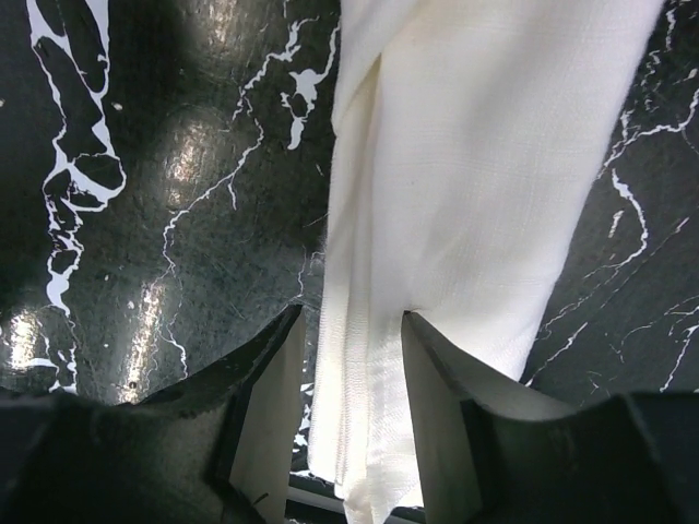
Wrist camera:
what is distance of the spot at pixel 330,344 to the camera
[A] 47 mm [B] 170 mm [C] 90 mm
B
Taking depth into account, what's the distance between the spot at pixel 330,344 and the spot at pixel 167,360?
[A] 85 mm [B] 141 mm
A
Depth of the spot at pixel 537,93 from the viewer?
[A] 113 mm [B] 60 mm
A
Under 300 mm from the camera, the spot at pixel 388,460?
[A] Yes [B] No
A
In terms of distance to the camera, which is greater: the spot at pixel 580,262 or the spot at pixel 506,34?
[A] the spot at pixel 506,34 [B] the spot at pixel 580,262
B
